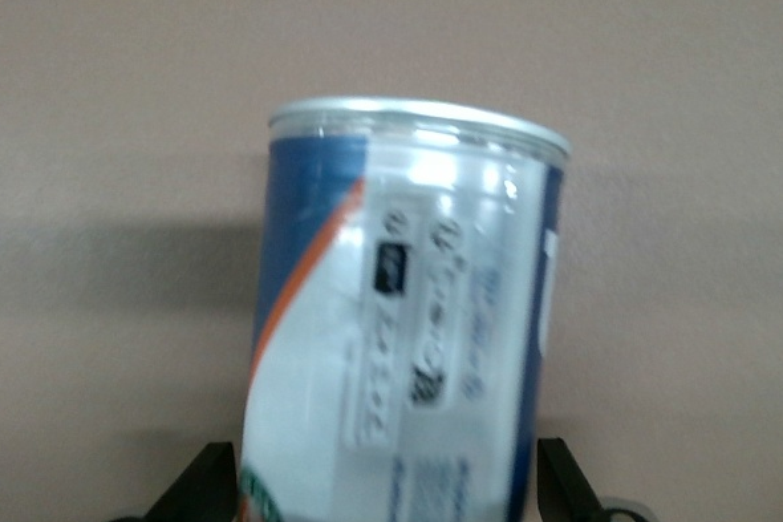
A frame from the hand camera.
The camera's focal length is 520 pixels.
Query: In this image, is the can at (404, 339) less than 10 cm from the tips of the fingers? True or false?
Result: true
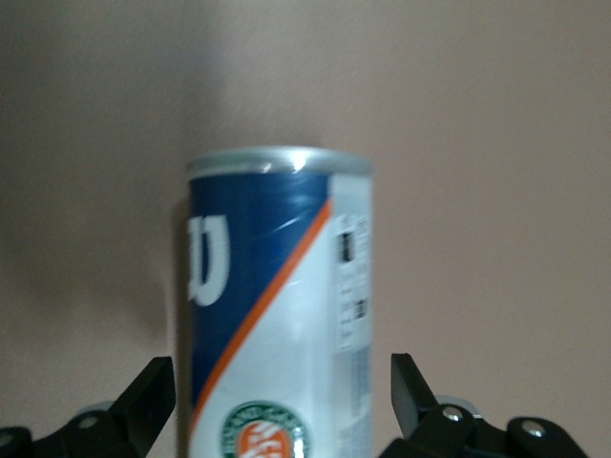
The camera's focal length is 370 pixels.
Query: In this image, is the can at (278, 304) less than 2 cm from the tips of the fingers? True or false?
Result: false
